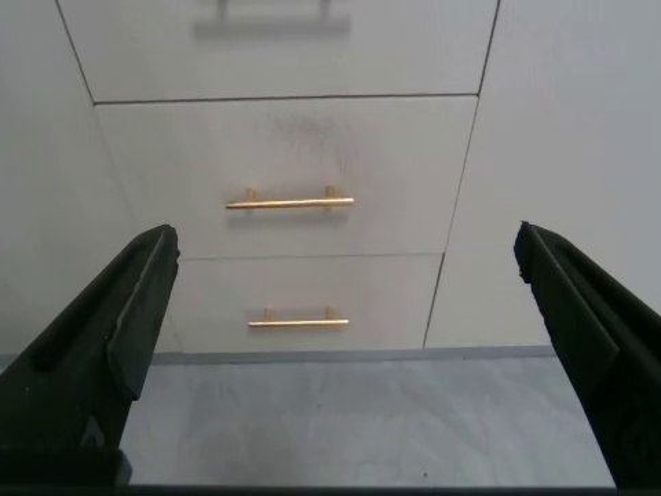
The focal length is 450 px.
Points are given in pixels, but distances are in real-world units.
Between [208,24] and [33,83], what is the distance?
0.630 ft

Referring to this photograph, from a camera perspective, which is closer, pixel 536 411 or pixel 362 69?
pixel 362 69

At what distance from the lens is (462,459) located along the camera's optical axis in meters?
0.68

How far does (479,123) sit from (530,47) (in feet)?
0.28

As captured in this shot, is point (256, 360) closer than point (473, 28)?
No

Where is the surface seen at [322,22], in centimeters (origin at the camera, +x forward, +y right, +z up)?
(40.9, -0.7, 20.7)

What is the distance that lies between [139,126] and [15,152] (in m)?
0.15

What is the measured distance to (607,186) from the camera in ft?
1.82

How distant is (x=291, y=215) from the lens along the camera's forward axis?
0.57 metres

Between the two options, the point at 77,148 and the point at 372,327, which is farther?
the point at 372,327

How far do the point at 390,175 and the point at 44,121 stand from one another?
38.4cm

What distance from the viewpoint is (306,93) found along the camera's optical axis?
17.98 inches

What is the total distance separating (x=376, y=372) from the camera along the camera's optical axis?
0.79 m

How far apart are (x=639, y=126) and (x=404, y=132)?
0.850 ft

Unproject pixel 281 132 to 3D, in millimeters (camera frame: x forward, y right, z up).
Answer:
(486, -54, 125)

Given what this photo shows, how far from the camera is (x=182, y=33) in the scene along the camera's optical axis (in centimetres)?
41.0

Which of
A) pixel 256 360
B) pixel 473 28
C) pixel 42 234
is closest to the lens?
pixel 473 28

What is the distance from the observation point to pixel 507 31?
42.2cm

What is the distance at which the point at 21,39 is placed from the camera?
0.41 m

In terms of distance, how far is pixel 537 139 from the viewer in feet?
1.66

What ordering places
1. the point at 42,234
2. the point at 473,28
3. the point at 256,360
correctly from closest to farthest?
the point at 473,28 → the point at 42,234 → the point at 256,360

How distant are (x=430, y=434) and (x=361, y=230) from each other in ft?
1.19

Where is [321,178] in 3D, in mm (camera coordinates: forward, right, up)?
(530, -11, 82)
